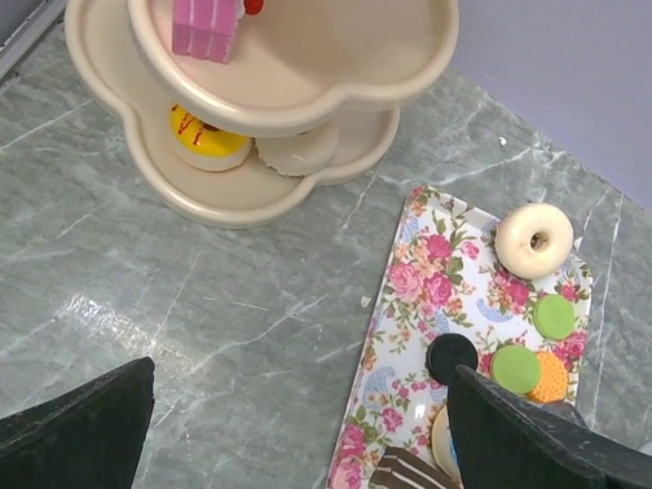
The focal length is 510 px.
Judging by the image, how wide do you think the doughnut at x=534, y=238 is? about 69 mm
What's the z-distance of the chocolate slice at x=408, y=478 from the camera? about 384 mm
For the log: distance between the chocolate slice at x=408, y=478 and the doughnut at x=534, y=238? about 255 mm
